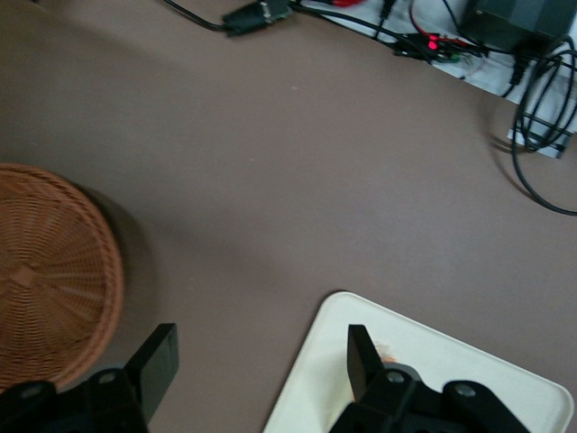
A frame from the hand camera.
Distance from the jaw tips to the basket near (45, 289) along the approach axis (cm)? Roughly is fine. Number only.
29
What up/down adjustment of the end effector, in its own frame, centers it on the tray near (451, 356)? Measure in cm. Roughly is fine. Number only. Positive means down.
19
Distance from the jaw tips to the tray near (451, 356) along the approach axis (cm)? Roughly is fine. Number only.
29
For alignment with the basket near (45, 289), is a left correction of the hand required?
yes
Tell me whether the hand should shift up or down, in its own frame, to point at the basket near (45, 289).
down
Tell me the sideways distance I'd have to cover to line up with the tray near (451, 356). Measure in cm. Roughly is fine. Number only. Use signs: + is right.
24
